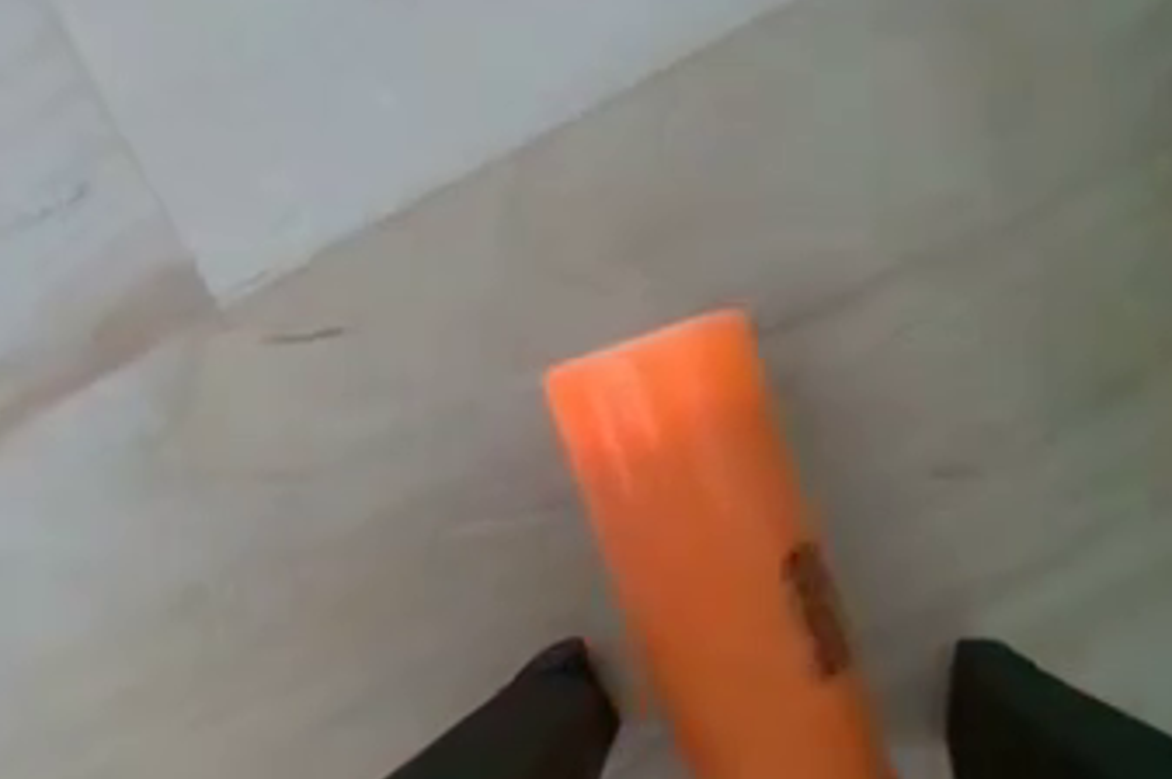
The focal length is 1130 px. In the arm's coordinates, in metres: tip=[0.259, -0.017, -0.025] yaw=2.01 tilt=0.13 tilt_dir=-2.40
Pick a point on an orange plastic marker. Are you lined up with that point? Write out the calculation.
Orange plastic marker: pixel (759, 659)
Going straight down, the gripper lands at: (760, 691)
Gap right in the picture ≈ 0.000 m
Gap up in the picture ≈ 0.009 m
Picture right, in the arm's axes = (cos(yaw), sin(yaw)) = (cos(2.01), sin(2.01)) = (-0.425, 0.905)
Picture up, in the arm's axes = (-sin(yaw), cos(yaw)) = (-0.905, -0.425)
Move = gap right × picture right + gap up × picture up = 0.000 × (-0.425, 0.905) + 0.009 × (-0.905, -0.425) = (-0.008, -0.004) m
Goal = tip + move = (0.259, -0.017) + (-0.008, -0.004) = (0.251, -0.021) m
Length of the move = √((-0.008)² + (-0.004)²) = 0.009 m
Lined up (within 0.02 m)? 0.009 < 0.02, so yes
